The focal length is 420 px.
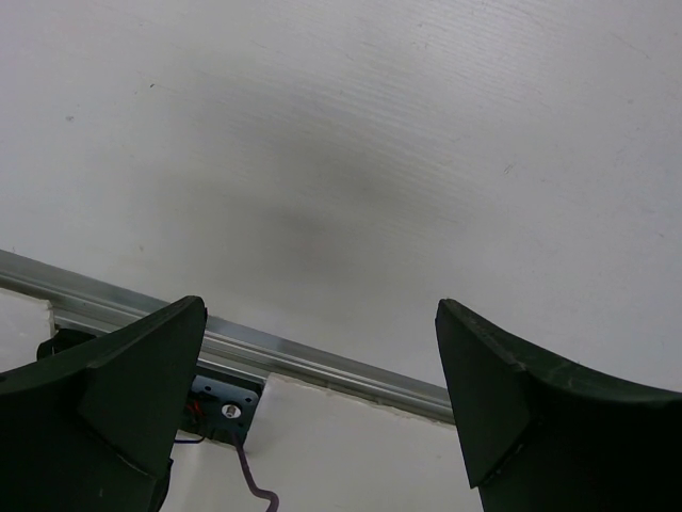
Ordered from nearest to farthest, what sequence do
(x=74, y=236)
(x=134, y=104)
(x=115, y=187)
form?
(x=134, y=104) < (x=115, y=187) < (x=74, y=236)

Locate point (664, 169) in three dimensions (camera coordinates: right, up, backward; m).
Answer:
(0.215, 0.059, -0.268)

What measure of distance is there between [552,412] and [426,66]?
0.756ft

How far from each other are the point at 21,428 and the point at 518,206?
0.960 ft

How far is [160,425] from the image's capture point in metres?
0.11

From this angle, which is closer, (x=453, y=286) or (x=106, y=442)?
(x=106, y=442)

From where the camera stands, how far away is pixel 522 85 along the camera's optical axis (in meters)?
0.25

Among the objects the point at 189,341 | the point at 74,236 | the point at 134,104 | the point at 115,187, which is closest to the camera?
the point at 189,341

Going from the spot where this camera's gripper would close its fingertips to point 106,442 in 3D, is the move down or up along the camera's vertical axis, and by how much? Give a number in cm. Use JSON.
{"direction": "down", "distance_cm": 2.2}

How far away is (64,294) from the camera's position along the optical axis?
0.37 m

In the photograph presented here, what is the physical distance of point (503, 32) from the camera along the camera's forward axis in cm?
23.7

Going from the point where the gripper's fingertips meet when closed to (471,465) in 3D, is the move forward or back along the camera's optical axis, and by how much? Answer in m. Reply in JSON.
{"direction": "back", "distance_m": 0.039}

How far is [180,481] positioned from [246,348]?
0.23 m

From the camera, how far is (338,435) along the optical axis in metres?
0.42

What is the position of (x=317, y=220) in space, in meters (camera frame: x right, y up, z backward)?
(-0.012, 0.029, -0.307)

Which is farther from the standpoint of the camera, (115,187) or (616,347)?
(616,347)

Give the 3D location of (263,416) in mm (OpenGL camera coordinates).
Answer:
(-69, -156, -416)

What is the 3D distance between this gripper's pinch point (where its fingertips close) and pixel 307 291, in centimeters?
19.2

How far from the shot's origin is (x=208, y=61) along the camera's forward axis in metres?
0.26

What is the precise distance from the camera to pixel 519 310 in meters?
0.33

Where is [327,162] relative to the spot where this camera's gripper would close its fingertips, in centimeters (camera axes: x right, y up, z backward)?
(0.2, 8.3, -13.5)

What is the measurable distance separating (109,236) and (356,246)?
0.644 ft

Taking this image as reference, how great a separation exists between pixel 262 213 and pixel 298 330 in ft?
0.36

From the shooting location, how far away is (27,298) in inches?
14.54

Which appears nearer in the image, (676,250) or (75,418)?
(75,418)

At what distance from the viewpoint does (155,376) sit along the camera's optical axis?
11.1cm

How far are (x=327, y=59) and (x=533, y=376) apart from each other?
9.01 inches
